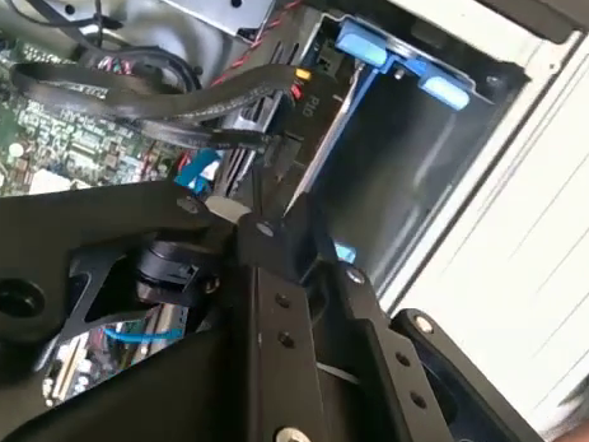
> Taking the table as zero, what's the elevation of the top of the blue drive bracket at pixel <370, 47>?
~6 inches.
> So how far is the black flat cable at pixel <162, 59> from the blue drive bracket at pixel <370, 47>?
~7 inches.
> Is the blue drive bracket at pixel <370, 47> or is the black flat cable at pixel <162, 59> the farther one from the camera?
The black flat cable.
